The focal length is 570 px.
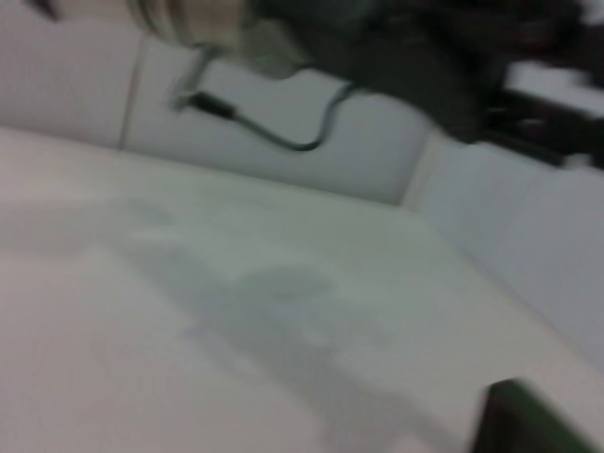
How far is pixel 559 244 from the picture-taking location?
21.04 inches

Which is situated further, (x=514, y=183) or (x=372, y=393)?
(x=514, y=183)

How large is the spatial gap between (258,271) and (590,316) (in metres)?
0.293

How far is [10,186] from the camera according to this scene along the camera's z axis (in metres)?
0.493

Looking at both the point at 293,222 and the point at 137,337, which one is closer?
the point at 137,337

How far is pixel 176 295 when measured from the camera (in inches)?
15.96

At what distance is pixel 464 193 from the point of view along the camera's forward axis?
661 mm

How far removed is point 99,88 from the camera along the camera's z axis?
61.5 centimetres

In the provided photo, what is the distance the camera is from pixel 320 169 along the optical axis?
2.430ft

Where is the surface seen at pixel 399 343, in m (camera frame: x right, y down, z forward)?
(0.069, 0.087, 0.434)

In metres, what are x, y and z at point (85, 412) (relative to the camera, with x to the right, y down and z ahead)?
(-0.110, 0.091, 0.285)

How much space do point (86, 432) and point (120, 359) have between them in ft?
0.191

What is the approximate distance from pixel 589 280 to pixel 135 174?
1.484 ft

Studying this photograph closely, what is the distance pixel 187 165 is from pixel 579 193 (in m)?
0.425

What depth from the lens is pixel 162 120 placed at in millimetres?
652

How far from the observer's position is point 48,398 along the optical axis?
287 mm
